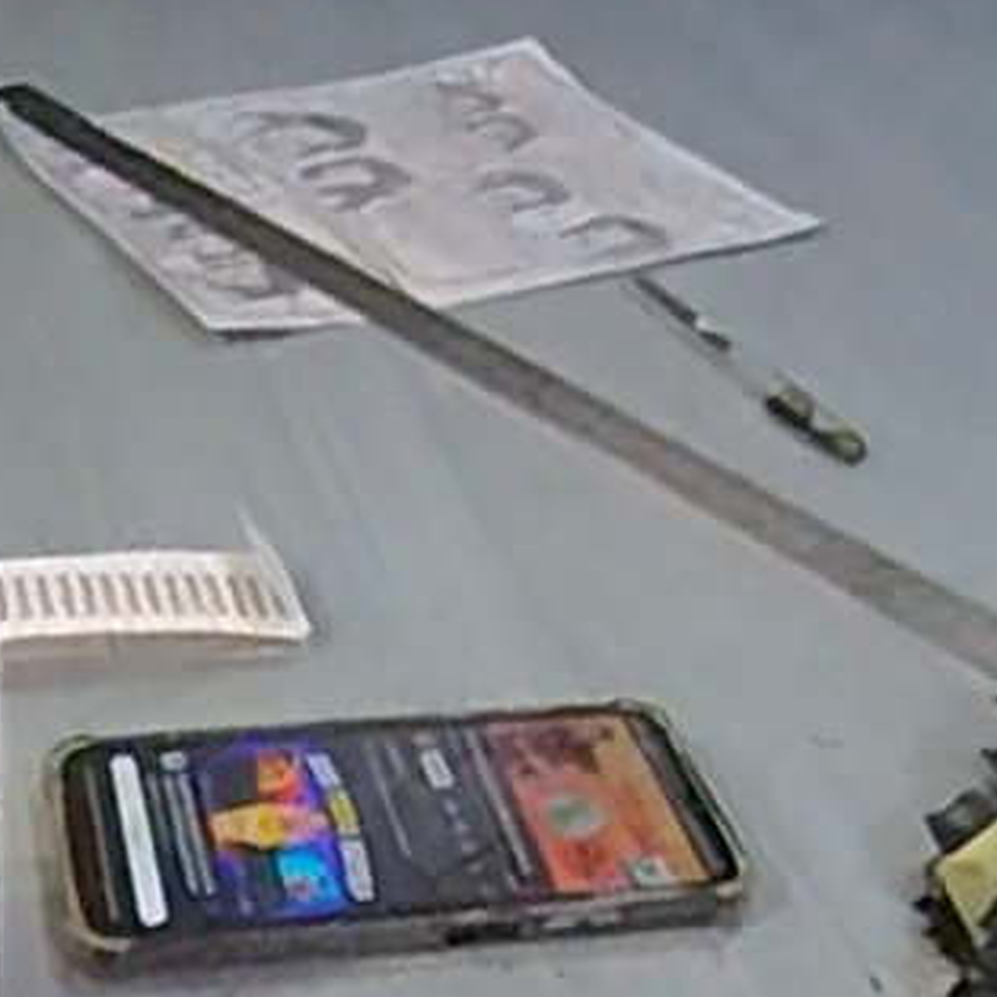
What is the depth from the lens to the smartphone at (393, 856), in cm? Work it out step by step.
Edges: (58, 860), (719, 807)
True size across the view ≈ 17.2 cm
Size in the image = √((719 − 58)² + (860 − 807)²) = 663 px
Focal length ≈ 2030 px
Distance from the camera = focal length × true size ÷ size in the image = 2030 × 17.2 ÷ 663 = 52.7 cm
